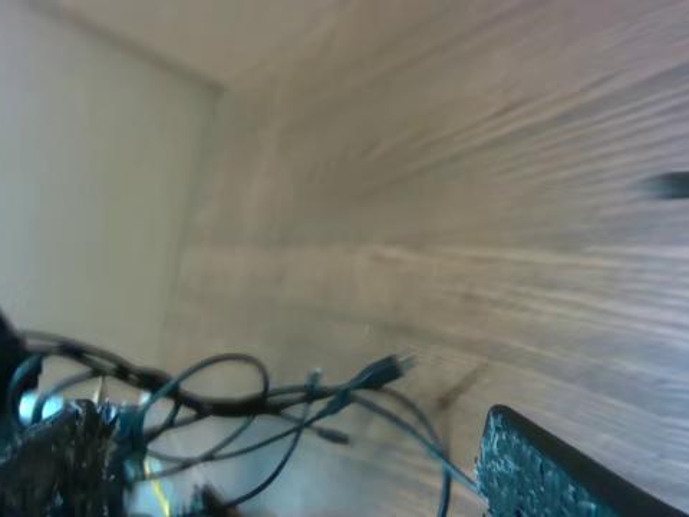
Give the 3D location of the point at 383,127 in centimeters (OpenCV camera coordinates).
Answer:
(4.3, -14.6, 52.4)

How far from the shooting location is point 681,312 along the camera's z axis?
0.267m

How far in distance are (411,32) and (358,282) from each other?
0.936ft

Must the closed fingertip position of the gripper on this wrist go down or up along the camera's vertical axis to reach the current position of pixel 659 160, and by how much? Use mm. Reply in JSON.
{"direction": "up", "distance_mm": 93}

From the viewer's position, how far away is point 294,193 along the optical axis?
663mm

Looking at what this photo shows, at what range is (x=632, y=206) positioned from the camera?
0.981 ft

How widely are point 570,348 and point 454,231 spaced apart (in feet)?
0.446

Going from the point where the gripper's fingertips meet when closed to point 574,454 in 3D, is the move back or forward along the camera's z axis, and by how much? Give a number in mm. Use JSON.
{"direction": "back", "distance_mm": 19}

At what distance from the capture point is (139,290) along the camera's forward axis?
1001mm

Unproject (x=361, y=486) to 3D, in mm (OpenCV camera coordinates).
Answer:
(14, 206, 425)

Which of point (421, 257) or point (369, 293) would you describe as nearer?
point (421, 257)

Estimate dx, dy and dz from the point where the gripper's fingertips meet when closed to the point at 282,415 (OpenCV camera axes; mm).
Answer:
(-67, 155, 464)

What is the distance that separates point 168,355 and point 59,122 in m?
0.532

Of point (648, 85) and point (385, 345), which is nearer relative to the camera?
point (648, 85)

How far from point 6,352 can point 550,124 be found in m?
0.412

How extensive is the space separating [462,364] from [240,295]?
444mm

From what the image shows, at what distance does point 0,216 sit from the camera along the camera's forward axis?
2.761ft

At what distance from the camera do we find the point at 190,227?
1054 mm

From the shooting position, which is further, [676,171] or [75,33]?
[75,33]

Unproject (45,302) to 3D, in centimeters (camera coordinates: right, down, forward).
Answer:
(-61.0, 9.0, 89.3)

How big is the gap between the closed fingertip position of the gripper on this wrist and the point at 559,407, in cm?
26.0

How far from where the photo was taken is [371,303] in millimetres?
472

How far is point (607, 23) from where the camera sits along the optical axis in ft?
1.114

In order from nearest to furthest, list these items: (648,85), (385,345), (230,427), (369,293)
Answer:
(648,85) → (385,345) → (369,293) → (230,427)

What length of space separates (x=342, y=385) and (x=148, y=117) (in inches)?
31.96

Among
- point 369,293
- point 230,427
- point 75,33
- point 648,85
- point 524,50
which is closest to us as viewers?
point 648,85

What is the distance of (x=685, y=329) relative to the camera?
263 millimetres
